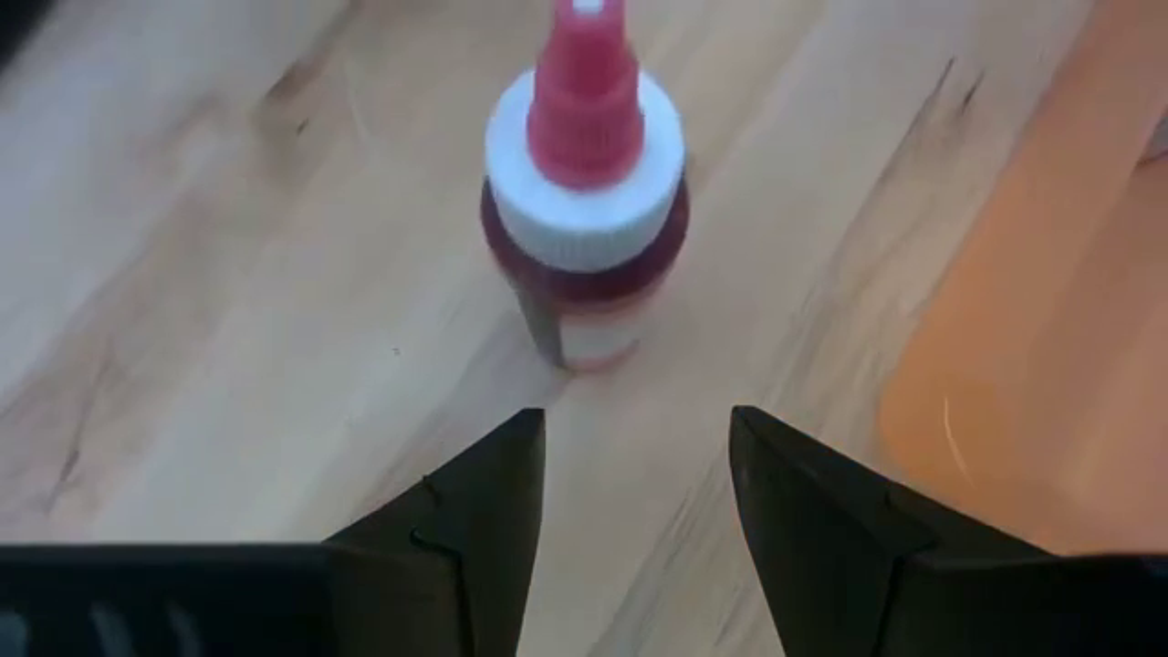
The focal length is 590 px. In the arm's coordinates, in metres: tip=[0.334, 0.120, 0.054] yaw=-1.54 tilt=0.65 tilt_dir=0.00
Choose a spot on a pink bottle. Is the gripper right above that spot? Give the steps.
Pink bottle: pixel (584, 183)
Going straight down, the gripper lands at: (621, 464)
Gap right in the image ~ -0.012 m
Gap up in the image ~ 0.030 m
Image right, in the arm's axes = (cos(yaw), sin(yaw)) = (cos(-1.54), sin(-1.54)) = (0.031, -1.000)
Image up, in the arm's axes = (-sin(yaw), cos(yaw)) = (1.000, 0.031)
Move = gap right * image right + gap up * image up = -0.012 * (0.031, -1.000) + 0.030 * (1.000, 0.031) = (0.030, 0.013) m
Target = tip + move = (0.334, 0.120) + (0.030, 0.013) = (0.364, 0.133) m
Length of the move = sqrt(0.030**2 + 0.013**2) = 0.033 m
Lined up (within 0.02 m)? 0.033 >= 0.02, so no
